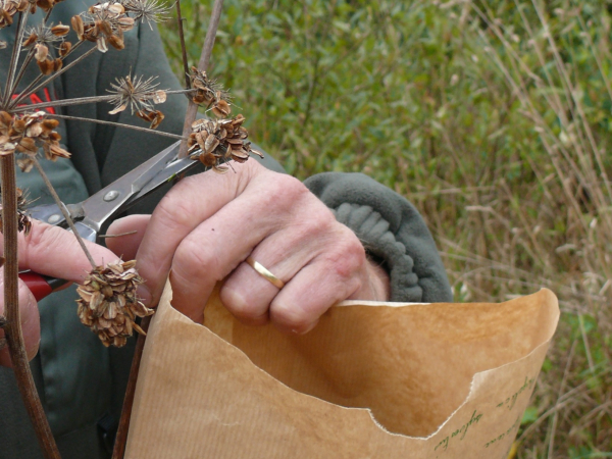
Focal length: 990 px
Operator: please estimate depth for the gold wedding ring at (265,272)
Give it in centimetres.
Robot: 46.9 cm
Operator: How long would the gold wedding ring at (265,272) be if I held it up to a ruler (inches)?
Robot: 0.9 in
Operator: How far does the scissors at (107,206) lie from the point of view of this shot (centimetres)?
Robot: 44.1 cm
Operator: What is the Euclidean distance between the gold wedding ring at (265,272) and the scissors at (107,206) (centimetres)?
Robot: 8.1 cm
